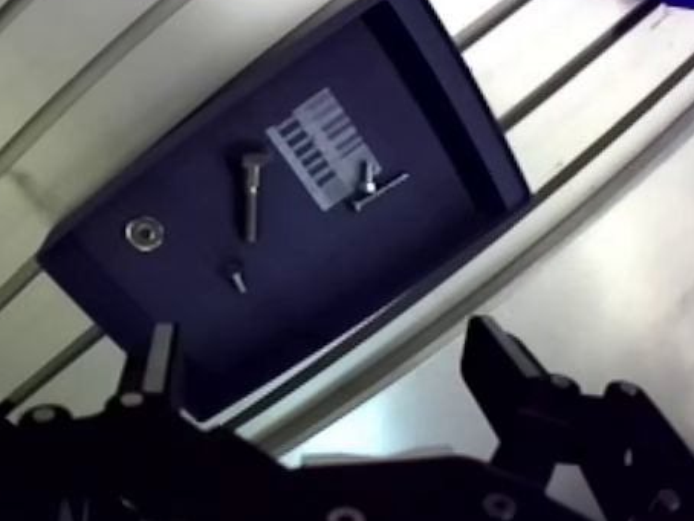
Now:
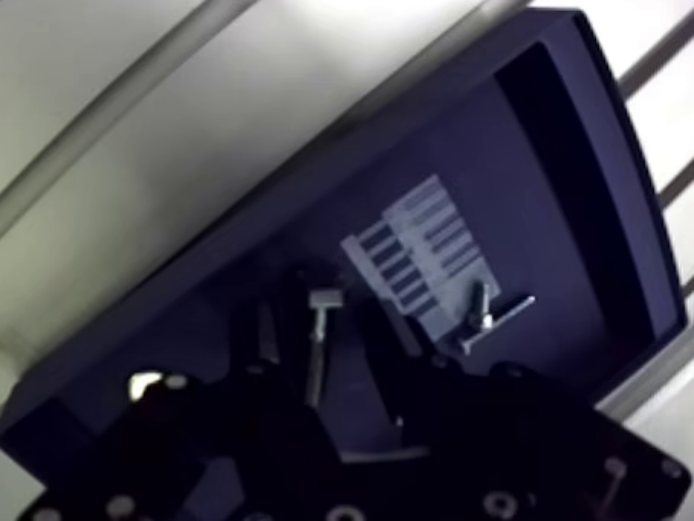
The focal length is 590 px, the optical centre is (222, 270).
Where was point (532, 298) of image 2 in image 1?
[406, 175]
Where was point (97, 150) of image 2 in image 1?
[111, 72]
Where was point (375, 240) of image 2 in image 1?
[288, 130]
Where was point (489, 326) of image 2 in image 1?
[373, 191]
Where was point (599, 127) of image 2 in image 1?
[434, 53]
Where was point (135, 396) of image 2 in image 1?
[131, 235]
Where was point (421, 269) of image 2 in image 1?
[321, 150]
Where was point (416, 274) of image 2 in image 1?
[318, 153]
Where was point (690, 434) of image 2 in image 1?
[575, 312]
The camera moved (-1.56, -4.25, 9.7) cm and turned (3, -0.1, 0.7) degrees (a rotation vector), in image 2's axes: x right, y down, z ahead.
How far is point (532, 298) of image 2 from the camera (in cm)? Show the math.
Match in image 1: (406, 175)
Lens distortion: too large to triangulate
Depth ~ 18.0 cm
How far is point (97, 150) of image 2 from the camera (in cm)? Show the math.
Match in image 1: (111, 72)
Lens distortion: too large to triangulate
Depth ~ 16.4 cm
